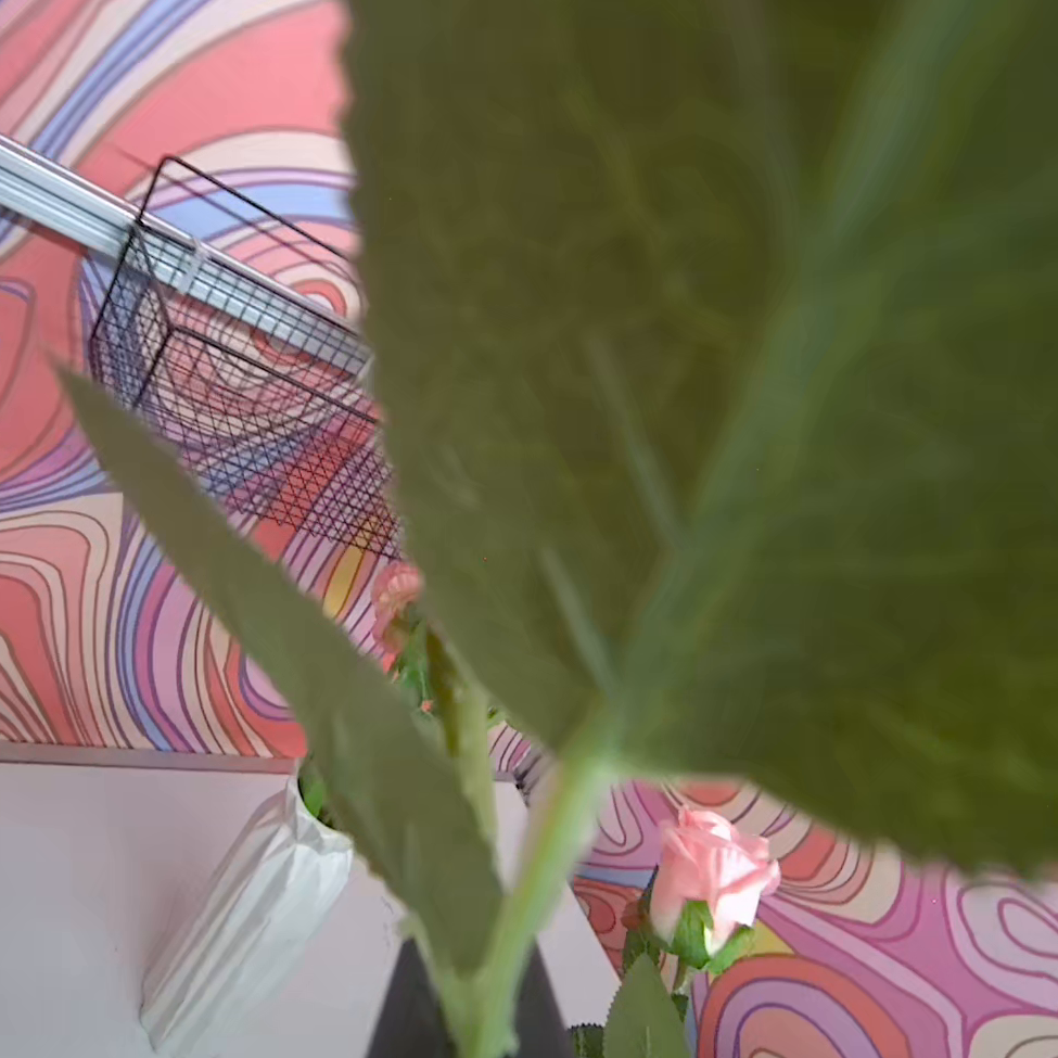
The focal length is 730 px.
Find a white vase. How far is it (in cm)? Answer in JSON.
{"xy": [231, 954], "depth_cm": 50.0}
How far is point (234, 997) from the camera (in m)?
0.515
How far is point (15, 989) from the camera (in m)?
0.516
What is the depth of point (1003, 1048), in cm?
65.2
